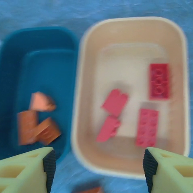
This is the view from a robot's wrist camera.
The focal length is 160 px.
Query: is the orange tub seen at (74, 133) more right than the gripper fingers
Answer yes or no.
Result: no
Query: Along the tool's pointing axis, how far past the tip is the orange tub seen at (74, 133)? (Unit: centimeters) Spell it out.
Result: twelve centimetres
